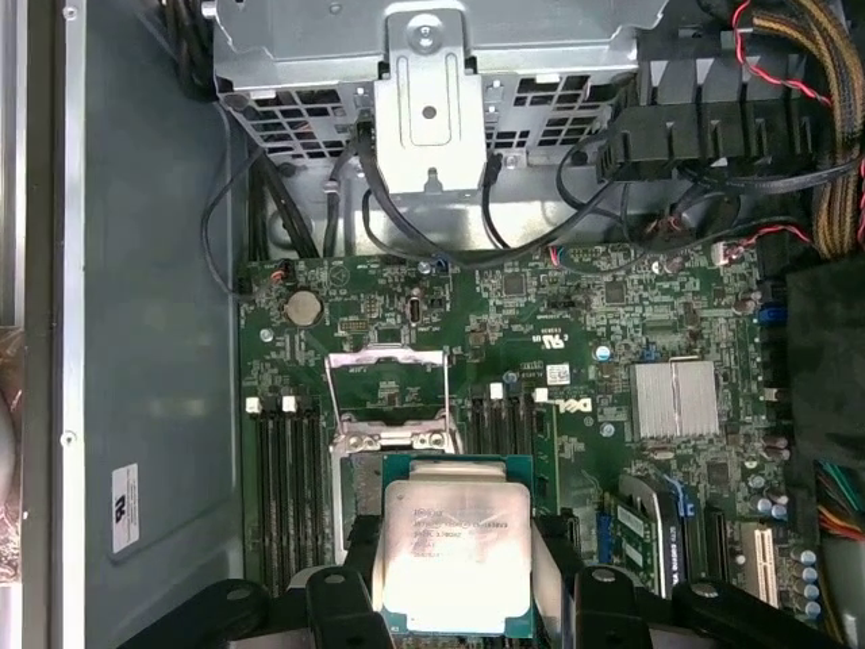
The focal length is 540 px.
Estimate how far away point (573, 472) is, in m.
0.304
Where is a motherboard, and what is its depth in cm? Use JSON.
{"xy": [619, 379], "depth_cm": 30.7}
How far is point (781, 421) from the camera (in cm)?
30.1
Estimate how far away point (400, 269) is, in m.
0.315
